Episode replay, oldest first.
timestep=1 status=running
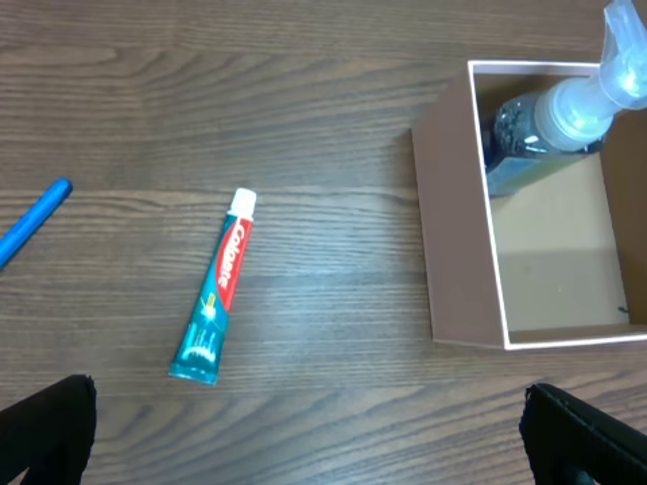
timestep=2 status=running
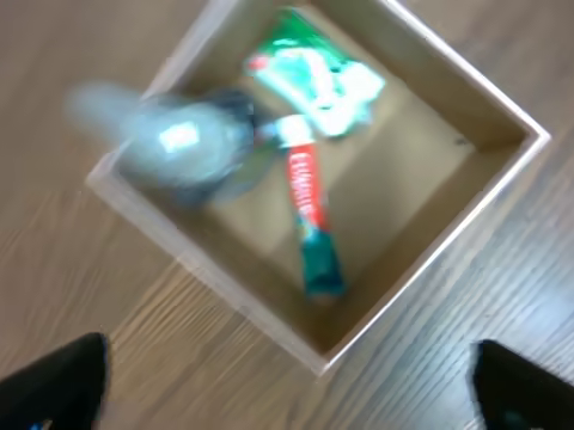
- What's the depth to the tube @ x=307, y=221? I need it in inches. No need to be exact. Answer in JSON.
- {"answer_in": 12}
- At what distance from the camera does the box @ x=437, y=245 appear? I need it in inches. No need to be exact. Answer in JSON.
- {"answer_in": 9}
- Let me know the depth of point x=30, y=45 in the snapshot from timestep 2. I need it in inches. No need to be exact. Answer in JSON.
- {"answer_in": 14}
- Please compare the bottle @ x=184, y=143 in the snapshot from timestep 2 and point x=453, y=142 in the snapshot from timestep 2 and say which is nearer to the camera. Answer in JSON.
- {"answer": "bottle @ x=184, y=143 in the snapshot from timestep 2"}
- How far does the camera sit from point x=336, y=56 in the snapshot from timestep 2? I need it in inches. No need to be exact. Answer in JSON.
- {"answer_in": 11}
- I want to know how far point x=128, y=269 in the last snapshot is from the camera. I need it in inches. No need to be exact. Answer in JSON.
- {"answer_in": 14}
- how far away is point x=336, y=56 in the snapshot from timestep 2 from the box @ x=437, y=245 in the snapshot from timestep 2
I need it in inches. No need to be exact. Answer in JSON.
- {"answer_in": 6}
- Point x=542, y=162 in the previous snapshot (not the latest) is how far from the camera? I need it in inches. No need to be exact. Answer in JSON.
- {"answer_in": 12}
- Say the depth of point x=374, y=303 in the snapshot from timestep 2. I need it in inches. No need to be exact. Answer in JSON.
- {"answer_in": 9}
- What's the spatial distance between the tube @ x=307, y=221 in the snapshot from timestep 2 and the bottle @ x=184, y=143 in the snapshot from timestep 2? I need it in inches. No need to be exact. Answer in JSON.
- {"answer_in": 6}
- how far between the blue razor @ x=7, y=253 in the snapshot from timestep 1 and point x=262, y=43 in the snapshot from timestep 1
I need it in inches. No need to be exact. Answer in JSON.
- {"answer_in": 10}
